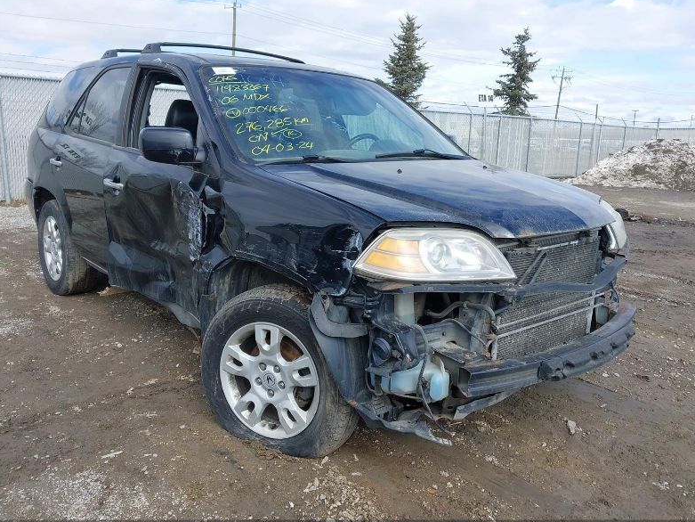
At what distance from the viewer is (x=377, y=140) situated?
12.1 ft

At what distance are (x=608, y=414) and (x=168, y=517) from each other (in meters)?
2.48

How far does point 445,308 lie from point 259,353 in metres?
0.92

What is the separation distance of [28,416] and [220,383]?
44.4 inches

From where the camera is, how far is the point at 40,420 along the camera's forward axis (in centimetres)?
323

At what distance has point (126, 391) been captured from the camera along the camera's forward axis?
11.9 ft

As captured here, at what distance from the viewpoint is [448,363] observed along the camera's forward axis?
2.49m

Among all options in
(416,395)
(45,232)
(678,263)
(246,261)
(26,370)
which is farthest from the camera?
(678,263)

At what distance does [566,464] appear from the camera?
2.99 meters

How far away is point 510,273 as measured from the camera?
2.49 meters

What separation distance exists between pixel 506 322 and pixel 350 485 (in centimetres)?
101

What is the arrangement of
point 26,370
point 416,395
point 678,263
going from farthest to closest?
1. point 678,263
2. point 26,370
3. point 416,395

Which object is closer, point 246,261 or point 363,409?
point 363,409

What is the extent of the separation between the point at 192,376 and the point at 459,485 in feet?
6.14

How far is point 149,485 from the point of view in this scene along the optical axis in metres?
2.66

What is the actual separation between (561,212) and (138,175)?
96.1 inches

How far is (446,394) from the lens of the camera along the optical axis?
97.0 inches

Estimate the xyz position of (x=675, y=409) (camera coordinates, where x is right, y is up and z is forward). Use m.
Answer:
(1.96, -0.89, 3.63)

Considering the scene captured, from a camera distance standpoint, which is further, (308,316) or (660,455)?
(660,455)

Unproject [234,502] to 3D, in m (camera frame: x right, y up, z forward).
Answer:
(-0.48, -1.02, 2.57)

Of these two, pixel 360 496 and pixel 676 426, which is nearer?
pixel 360 496

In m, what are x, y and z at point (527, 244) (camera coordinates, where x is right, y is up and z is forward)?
(0.78, 0.07, 2.62)

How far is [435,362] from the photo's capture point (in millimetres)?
2513
